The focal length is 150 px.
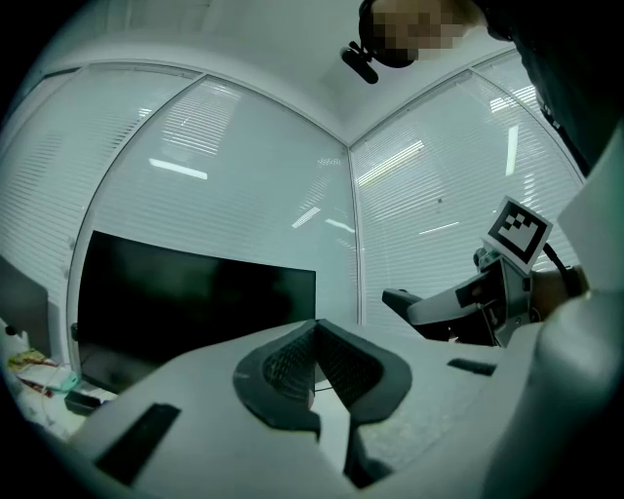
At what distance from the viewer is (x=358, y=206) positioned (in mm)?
931

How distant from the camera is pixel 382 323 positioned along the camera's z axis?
0.655 m

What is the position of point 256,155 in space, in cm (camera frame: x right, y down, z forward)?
(-26.1, -44.6, 60.7)

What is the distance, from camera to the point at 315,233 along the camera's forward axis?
70.4cm

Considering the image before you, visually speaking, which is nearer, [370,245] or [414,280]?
[414,280]

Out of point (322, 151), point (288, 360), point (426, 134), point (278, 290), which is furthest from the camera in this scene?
point (322, 151)

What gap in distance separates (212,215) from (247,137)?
45.8 cm

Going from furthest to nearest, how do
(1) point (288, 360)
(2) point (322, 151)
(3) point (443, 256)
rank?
(2) point (322, 151) > (3) point (443, 256) > (1) point (288, 360)

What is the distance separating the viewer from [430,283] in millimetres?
518

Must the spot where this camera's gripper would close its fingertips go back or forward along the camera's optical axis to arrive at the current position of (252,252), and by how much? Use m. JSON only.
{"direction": "forward", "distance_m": 0.406}

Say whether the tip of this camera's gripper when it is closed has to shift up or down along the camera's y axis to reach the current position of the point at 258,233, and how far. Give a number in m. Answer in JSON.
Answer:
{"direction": "up", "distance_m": 0.113}

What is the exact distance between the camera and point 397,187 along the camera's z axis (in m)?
0.717

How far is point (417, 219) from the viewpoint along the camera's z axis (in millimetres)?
607

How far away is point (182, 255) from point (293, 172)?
64.2 centimetres

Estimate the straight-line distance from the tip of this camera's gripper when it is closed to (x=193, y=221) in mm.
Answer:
530

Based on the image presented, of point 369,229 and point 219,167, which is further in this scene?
point 369,229

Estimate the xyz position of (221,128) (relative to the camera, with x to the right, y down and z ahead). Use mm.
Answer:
(-433, -584, 523)

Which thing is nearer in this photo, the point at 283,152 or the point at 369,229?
the point at 283,152

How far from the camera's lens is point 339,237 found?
0.796 meters

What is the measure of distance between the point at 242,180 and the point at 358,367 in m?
0.670

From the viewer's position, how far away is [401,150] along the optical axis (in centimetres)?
70.8

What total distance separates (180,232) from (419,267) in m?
0.939

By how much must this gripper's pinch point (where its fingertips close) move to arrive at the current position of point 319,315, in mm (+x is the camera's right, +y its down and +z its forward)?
(25, 241, 508)

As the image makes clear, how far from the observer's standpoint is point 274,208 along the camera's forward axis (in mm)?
607

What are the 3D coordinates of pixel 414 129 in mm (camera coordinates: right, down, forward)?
(624, -727, 632)

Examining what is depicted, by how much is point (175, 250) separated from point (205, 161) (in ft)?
1.420

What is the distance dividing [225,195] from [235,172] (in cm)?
12.4
